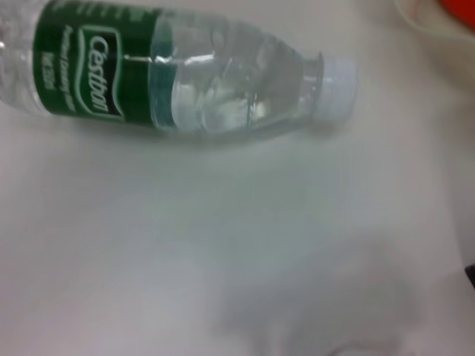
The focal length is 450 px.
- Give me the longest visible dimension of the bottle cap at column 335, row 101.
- Maybe 1.3 inches.
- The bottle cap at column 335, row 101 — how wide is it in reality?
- 0.7 inches or so.
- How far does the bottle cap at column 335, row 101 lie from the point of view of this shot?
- Its depth is about 8.8 inches.
